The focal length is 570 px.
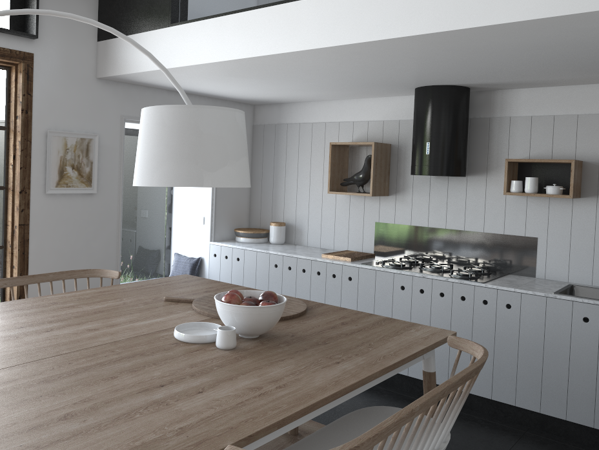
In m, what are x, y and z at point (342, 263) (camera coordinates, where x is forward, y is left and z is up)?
(4.67, -0.35, -0.31)

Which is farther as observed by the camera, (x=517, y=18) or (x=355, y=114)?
(x=355, y=114)

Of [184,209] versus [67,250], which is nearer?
[67,250]

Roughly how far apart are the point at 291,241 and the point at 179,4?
261 centimetres

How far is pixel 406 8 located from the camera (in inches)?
110

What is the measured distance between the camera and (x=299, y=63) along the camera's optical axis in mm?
3553

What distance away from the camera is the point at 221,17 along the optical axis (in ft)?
11.6

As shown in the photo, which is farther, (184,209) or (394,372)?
(184,209)

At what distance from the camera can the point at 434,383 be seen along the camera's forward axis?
107 inches

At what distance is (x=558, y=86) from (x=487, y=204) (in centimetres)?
100

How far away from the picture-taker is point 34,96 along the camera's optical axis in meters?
3.99

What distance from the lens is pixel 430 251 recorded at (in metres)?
4.82

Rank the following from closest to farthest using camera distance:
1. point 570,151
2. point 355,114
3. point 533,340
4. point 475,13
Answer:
point 475,13 → point 533,340 → point 570,151 → point 355,114

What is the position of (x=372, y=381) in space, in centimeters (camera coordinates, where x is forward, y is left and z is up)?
(226, -28, -60)

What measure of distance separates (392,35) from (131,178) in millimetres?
3396

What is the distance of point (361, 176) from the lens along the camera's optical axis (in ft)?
16.2

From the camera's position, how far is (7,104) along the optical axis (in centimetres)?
398

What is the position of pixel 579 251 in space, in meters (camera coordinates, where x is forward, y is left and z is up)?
(4.17, -1.97, -0.18)

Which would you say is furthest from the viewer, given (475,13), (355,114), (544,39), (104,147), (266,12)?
(355,114)

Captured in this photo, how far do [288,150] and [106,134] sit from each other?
1.85 meters

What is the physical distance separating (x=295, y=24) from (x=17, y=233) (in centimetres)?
248

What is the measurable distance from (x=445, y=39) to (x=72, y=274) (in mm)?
2522

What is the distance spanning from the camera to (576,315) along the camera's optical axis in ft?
12.1
